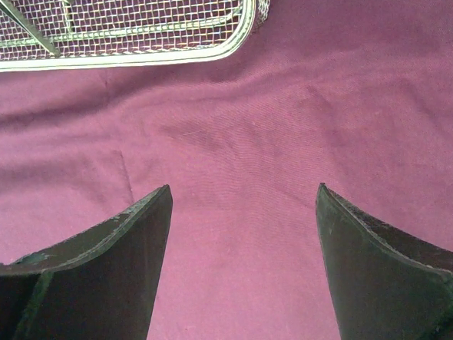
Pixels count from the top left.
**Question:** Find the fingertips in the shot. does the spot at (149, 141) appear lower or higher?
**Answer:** higher

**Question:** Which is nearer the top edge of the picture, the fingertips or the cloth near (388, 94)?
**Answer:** the cloth near (388, 94)

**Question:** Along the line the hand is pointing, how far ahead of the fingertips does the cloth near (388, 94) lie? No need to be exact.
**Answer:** 0.08 m

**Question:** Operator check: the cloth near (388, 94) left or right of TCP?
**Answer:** right

